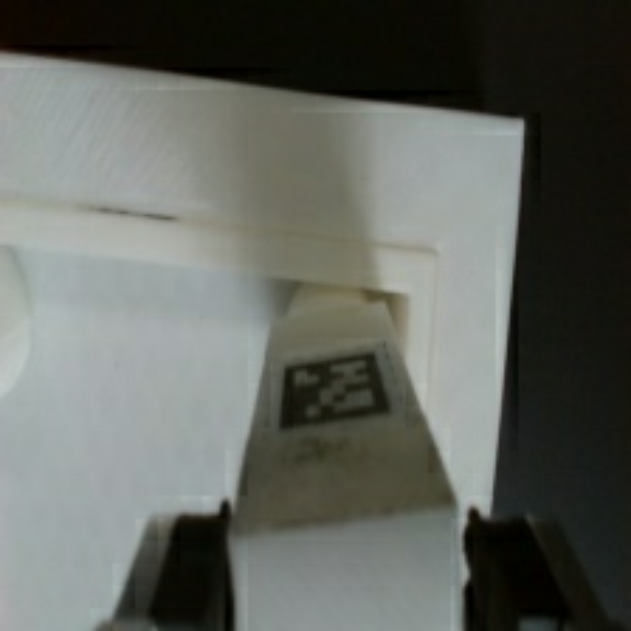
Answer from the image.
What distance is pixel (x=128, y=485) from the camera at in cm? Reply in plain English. I'd say 15.2 centimetres.
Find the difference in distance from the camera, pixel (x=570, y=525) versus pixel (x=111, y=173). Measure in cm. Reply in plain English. 4.5 centimetres behind.
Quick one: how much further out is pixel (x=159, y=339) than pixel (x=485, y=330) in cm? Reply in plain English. By about 2.7 centimetres.
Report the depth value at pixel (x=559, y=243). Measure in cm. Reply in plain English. It's roughly 14.4 centimetres from the lens.
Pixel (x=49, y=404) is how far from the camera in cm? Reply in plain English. Looks like 14.8 centimetres.
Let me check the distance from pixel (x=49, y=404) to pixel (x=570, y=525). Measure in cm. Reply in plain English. ~18.0 centimetres
